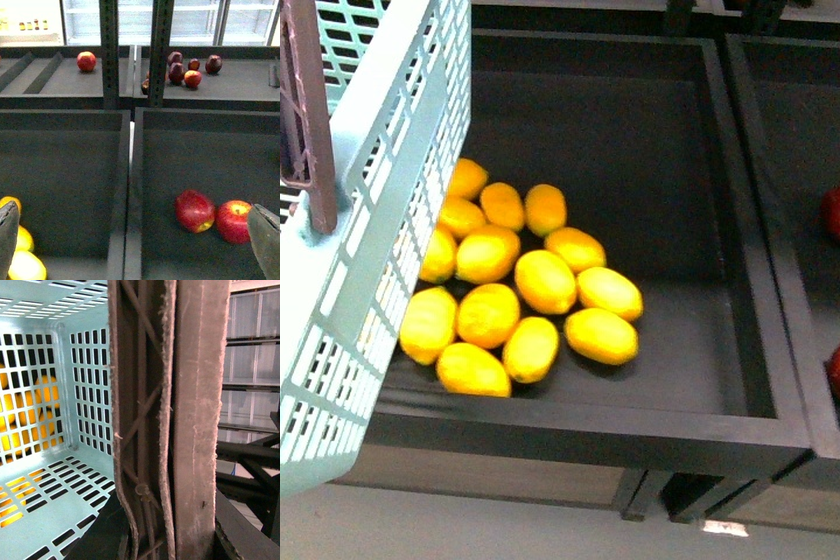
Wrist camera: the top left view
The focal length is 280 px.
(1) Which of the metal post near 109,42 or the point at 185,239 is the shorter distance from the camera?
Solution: It's the point at 185,239.
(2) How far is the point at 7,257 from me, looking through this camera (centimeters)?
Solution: 8.4 cm, roughly.
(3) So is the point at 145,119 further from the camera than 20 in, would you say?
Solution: yes
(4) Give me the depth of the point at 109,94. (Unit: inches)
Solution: Close to 35.3 in.
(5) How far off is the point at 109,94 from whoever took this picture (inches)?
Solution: It's 35.3 in away.
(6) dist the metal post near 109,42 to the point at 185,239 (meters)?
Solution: About 0.575 m apart.
